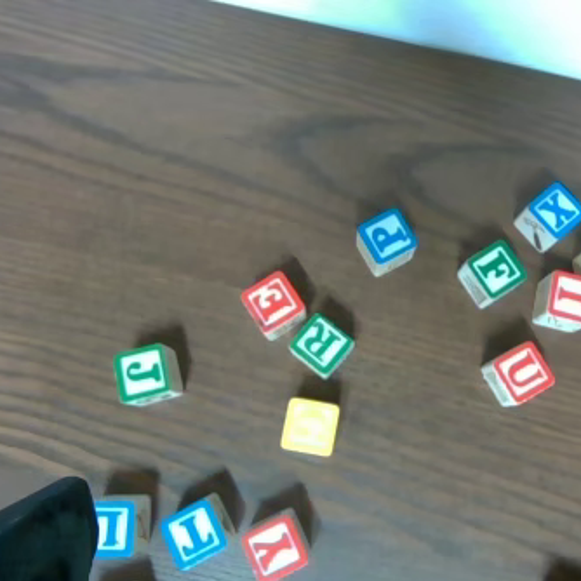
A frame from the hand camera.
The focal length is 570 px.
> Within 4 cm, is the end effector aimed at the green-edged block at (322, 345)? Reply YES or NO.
NO
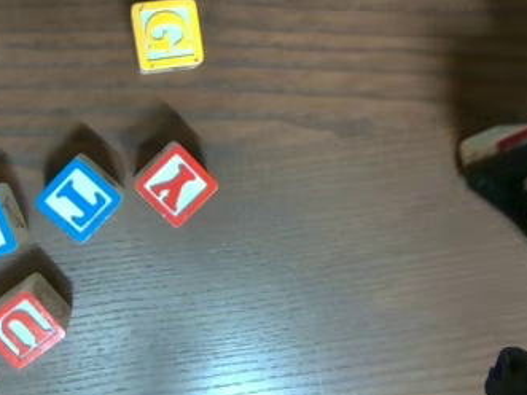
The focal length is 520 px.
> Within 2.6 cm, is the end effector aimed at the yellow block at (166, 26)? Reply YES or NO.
NO
